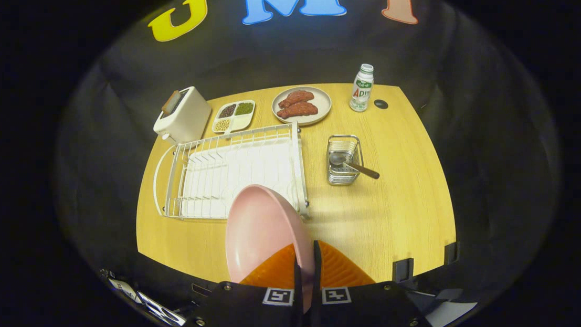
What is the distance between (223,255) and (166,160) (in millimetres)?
486

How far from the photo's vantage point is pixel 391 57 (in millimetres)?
461

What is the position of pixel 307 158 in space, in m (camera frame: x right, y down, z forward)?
(0.047, -0.017, 0.466)

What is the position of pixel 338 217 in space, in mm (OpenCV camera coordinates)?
(110, 143, 371)

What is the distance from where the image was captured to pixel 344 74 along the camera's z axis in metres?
0.583

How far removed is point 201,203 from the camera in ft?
1.469

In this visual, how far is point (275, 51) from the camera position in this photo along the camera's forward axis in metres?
0.500

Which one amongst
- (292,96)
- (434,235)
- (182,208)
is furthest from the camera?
(292,96)

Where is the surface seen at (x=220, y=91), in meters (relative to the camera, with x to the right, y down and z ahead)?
(-0.326, -0.379, 0.671)

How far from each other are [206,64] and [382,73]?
2.364 ft

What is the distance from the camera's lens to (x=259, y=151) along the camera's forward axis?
49.8 centimetres

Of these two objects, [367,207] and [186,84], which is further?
[186,84]

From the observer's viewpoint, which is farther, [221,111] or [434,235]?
[221,111]

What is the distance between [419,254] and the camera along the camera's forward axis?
10.63 inches

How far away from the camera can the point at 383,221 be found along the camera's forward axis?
341 mm

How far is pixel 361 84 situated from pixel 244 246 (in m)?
0.519

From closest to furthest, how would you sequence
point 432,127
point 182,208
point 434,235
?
point 434,235, point 182,208, point 432,127

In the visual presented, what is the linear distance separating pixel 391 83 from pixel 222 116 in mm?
725

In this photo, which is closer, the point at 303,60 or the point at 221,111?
the point at 303,60

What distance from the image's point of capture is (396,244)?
0.303m

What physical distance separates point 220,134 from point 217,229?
359 millimetres

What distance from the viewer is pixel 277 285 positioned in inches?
2.71

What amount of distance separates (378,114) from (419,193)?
1.071ft
